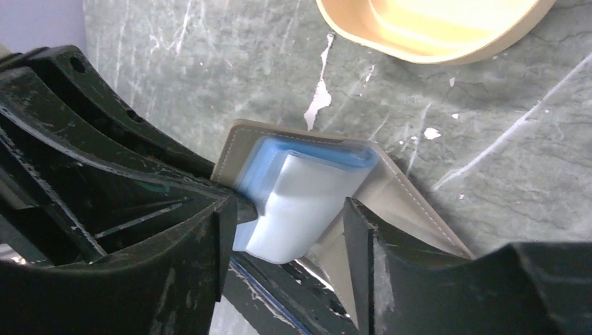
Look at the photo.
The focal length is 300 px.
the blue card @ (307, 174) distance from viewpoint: 6.3 inches
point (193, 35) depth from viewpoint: 11.9 inches
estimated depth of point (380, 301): 3.2 inches
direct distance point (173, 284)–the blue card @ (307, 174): 3.7 inches
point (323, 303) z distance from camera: 9.9 inches
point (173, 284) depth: 3.0 inches
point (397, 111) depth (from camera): 7.1 inches
